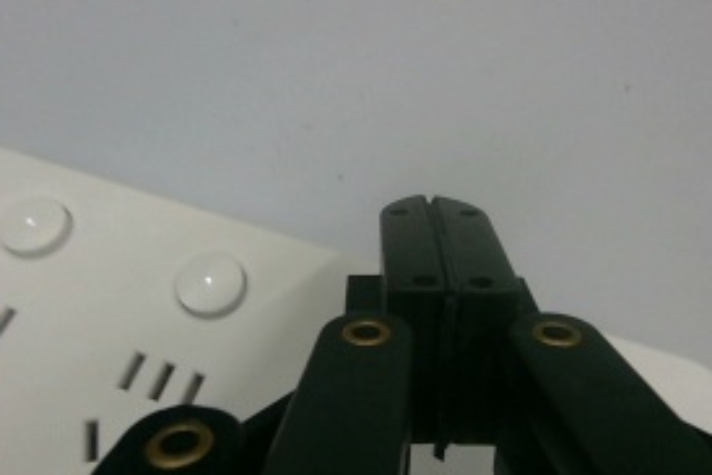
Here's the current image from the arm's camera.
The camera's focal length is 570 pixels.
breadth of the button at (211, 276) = 1.5 cm
